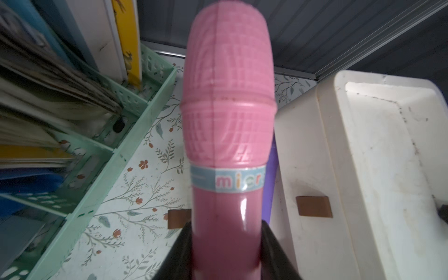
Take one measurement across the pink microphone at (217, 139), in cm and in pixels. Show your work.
Actual size ≈ 3.8 cm
Edges: (183, 139), (271, 139)
Apparent size = 271 − 183 = 88 px
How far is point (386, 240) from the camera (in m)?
0.134
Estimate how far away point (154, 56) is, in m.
0.268
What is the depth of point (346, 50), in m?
0.529
